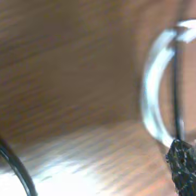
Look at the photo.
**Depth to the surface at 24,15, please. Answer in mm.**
91 millimeters

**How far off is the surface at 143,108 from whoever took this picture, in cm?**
12.6 centimeters

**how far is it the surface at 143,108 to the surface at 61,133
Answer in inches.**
2.3 inches

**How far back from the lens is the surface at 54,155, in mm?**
105 millimeters

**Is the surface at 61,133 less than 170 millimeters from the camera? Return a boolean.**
true

